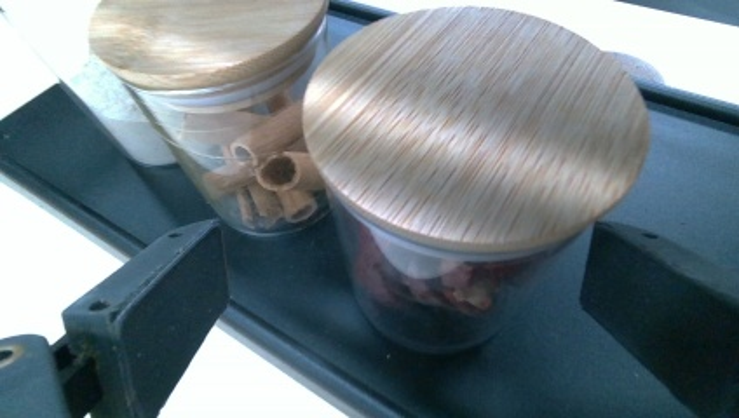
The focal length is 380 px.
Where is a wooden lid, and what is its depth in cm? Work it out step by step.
Pixel: (476, 122)
Opposite edges: (304, 129), (647, 129)
Span in pixels = 647 − 304 = 343 px
True span ≈ 6.6 cm
Distance from the camera = focal length × true span ÷ span in pixels = 380 × 6.6 ÷ 343 = 7.3 cm
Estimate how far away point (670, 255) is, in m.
0.07
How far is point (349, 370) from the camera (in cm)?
13.1
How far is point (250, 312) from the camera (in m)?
0.14
